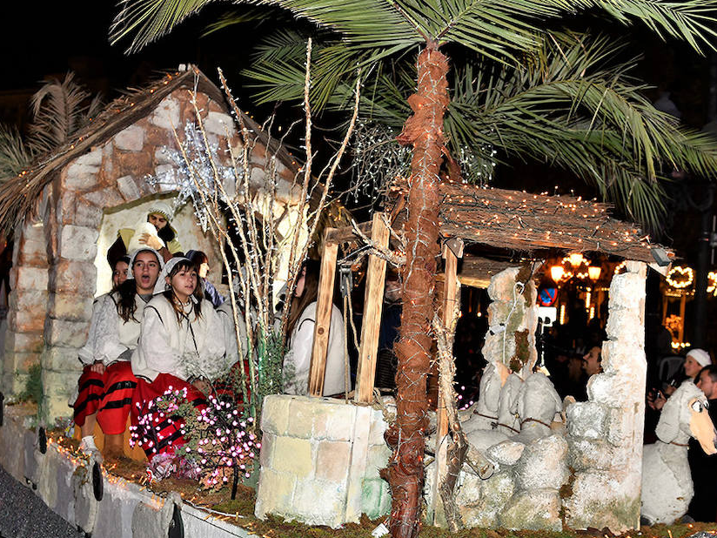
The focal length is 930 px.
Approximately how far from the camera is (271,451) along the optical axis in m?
4.95

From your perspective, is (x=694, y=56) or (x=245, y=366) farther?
(x=694, y=56)

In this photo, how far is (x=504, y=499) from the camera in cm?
537

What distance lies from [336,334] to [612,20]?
3.21m

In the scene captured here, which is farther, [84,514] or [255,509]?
[84,514]

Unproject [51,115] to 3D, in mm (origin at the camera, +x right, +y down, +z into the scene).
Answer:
(-3499, -1747, 10704)

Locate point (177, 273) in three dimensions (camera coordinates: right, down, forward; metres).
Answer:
(-1.43, 0.04, 7.35)

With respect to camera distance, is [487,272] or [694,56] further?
[694,56]

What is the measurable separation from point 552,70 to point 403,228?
2507 mm

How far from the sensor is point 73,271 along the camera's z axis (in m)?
8.53

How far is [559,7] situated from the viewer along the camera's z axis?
5.14m

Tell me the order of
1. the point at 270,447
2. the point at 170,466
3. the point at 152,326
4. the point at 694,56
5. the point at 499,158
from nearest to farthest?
the point at 270,447, the point at 170,466, the point at 152,326, the point at 499,158, the point at 694,56

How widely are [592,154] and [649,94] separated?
11.6m

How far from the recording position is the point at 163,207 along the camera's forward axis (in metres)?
11.0

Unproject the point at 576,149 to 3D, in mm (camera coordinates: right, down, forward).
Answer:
(1739, -951, 7435)

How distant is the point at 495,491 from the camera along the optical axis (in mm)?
5367

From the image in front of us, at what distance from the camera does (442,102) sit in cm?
516

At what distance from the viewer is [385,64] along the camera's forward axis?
27.1ft

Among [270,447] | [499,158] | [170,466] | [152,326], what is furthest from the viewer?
[499,158]

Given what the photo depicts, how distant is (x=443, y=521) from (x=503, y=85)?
3.90 m

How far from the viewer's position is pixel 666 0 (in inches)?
204

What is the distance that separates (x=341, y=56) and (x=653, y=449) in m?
3.29

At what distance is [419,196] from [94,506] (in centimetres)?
344
